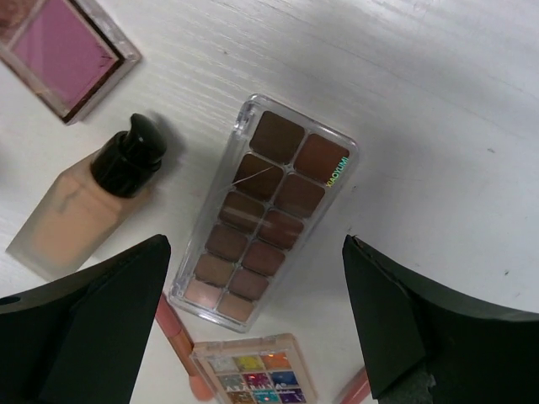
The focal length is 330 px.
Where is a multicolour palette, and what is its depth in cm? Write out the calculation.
Pixel: (255, 370)
Edge pixels: (200, 369), (306, 369)
Size in the image = 306 − 200 = 106 px
Physical size ≈ 7.3 cm
Depth = focal length × physical size / size in the image = 330 × 7.3 / 106 = 22.7 cm
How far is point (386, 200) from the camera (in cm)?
15.2
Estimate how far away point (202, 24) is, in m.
0.126
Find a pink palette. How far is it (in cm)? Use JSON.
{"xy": [55, 45], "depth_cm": 13.2}
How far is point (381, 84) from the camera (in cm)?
12.8
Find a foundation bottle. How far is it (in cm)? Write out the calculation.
Pixel: (96, 194)
Edge pixels: (64, 171), (118, 226)
Size in the image = √((118 − 64)² + (226 − 171)²) = 77 px
Physical size ≈ 3.1 cm
Depth = focal length × physical size / size in the image = 330 × 3.1 / 77 = 13.3 cm
